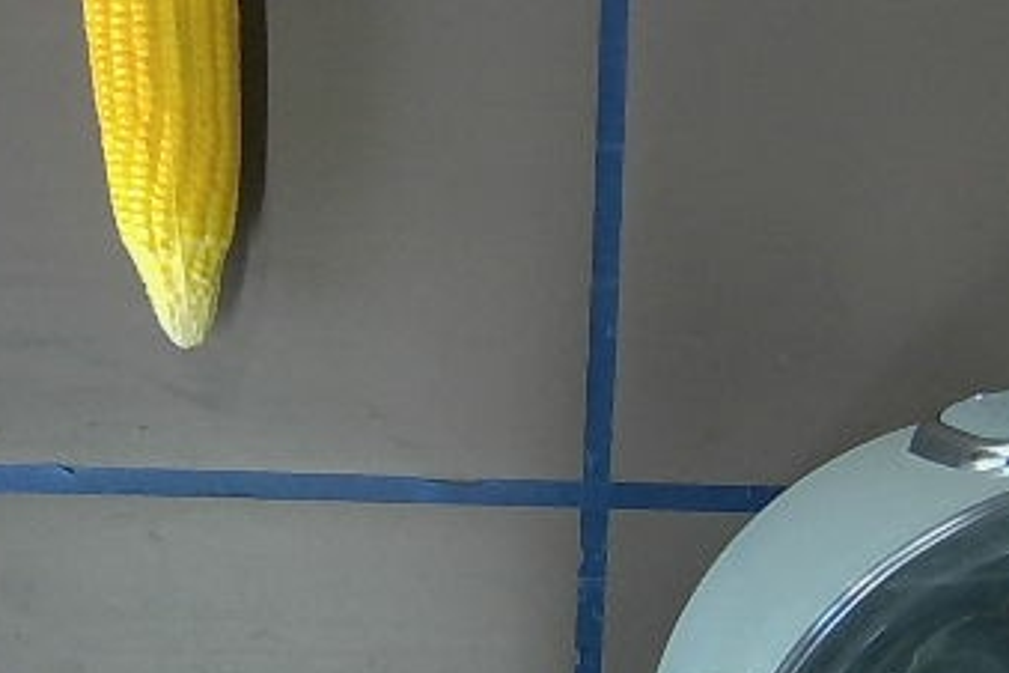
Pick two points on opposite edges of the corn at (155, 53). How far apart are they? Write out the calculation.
Actual size ≈ 4.7 cm
Opposite edges: (89, 60), (237, 45)
Size in the image = √((237 − 89)² + (60 − 45)²) = 149 px
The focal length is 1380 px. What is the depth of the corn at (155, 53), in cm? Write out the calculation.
Distance = focal length × actual size / size in the image = 1380 × 4.7 / 149 = 43.5 cm
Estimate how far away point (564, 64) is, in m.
0.47
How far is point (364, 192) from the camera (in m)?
0.48
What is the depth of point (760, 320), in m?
0.48
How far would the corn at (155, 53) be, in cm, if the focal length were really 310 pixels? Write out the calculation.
Distance = focal length × actual size / size in the image = 310 × 4.7 / 149 = 9.8 cm
